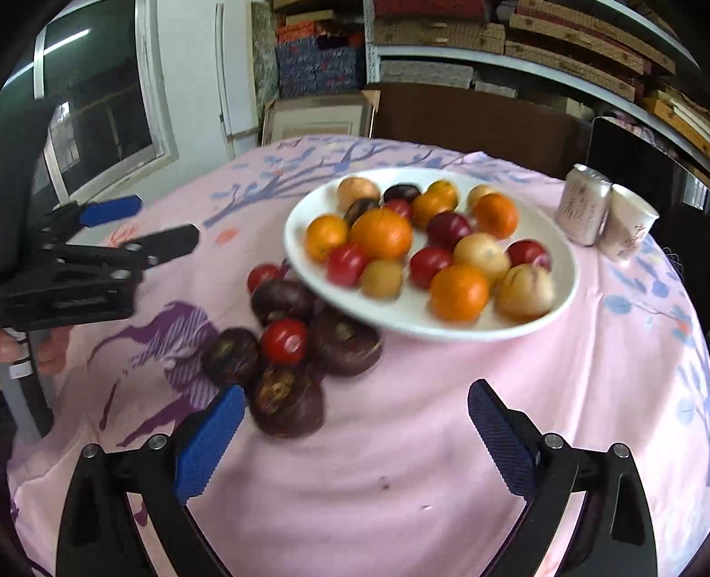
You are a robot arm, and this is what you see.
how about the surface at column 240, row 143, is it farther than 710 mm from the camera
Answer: Yes
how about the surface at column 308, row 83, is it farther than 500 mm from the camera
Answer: Yes
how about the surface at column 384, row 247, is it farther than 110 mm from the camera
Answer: Yes
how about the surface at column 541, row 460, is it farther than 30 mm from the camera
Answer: Yes
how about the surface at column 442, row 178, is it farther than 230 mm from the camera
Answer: Yes
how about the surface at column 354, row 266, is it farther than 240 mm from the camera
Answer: No
